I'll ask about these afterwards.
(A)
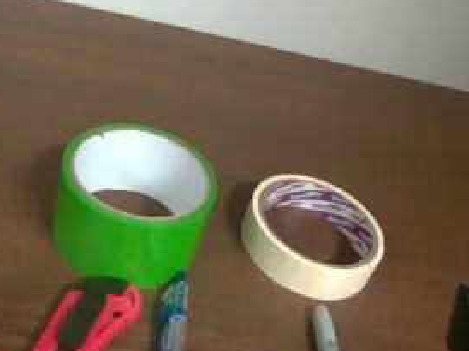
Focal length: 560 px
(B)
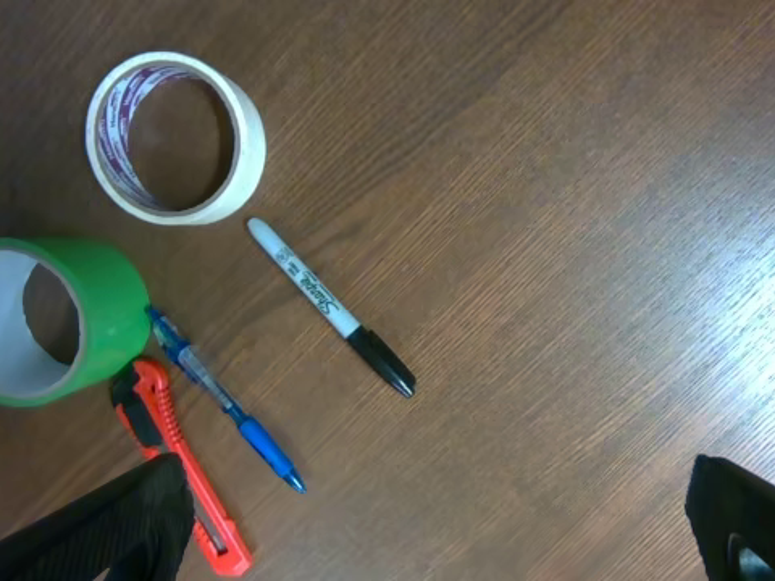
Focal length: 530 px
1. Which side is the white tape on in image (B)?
left
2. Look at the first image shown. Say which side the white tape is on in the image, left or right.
right
